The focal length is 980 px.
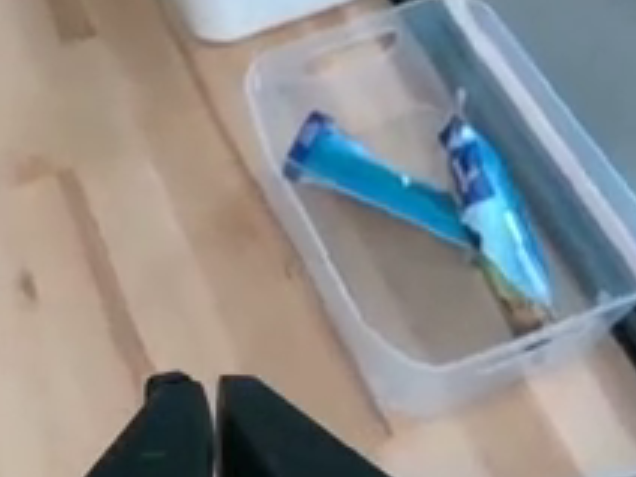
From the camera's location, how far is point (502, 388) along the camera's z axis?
1.683 ft

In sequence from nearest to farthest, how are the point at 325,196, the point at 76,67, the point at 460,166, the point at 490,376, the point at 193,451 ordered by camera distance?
1. the point at 193,451
2. the point at 490,376
3. the point at 460,166
4. the point at 325,196
5. the point at 76,67

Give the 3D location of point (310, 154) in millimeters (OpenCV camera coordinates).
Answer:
(-6, -47, 558)

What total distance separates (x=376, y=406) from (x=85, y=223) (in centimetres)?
19.3

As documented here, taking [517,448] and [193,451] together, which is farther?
[517,448]

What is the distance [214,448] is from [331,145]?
18.60 inches

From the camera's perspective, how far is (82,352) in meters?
0.51

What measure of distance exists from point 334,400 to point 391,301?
6.5cm

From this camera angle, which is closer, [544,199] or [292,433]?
[292,433]

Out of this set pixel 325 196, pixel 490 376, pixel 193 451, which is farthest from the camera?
pixel 325 196

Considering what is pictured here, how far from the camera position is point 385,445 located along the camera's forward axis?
49.6 centimetres

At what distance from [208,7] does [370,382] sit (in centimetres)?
25.5

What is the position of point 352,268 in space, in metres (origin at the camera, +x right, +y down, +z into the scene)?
(0.017, 0.017, 0.546)

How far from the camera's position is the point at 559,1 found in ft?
5.95

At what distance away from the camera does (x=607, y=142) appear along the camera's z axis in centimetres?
166.4

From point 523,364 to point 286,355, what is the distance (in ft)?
0.38

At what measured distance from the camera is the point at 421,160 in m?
0.58

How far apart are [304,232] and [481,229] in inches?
3.44

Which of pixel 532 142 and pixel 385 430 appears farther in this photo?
pixel 532 142

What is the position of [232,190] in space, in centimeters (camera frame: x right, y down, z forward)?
(-5.1, -2.8, 57.1)

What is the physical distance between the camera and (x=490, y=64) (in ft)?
1.82

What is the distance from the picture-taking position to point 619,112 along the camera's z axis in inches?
66.48

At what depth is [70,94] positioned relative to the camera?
60.2cm
